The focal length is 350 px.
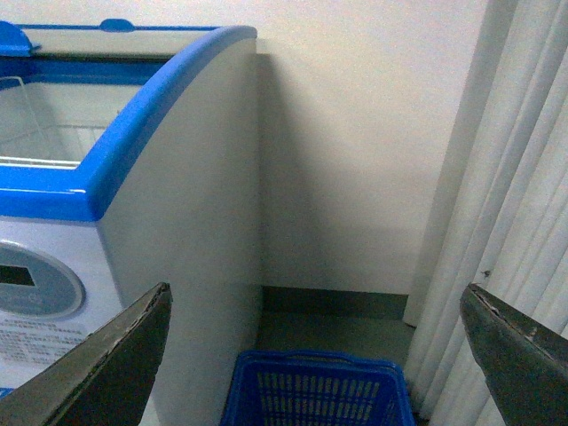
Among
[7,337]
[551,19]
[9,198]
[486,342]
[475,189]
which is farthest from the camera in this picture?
[475,189]

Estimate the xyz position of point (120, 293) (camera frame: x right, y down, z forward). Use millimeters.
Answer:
(-122, 57, 262)

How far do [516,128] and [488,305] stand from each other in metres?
0.496

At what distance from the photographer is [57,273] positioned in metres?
0.254

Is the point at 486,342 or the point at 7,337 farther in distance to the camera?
the point at 7,337

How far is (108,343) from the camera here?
0.073 metres

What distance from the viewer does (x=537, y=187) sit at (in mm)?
455

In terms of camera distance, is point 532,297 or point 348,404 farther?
point 348,404

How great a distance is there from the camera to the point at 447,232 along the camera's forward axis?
2.234 ft

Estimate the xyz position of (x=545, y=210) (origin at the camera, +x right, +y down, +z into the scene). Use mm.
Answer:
(325, -8, 436)

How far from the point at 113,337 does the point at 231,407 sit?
61.0 centimetres

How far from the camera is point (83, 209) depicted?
221 mm

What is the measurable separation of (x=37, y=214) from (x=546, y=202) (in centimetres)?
52.9

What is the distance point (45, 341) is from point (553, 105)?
601mm

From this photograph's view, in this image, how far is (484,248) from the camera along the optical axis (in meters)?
0.575

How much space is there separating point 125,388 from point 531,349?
0.087 meters

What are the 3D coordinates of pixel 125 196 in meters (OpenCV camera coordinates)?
(-0.117, -0.015, 0.259)

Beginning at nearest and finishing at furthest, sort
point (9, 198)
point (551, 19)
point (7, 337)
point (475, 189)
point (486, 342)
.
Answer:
point (486, 342) → point (9, 198) → point (7, 337) → point (551, 19) → point (475, 189)

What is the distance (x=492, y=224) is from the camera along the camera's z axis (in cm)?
55.0

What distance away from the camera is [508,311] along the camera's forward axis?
8.3 cm

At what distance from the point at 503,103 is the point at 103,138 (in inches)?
21.23

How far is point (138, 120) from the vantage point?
278mm

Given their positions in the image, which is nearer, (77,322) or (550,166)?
(77,322)
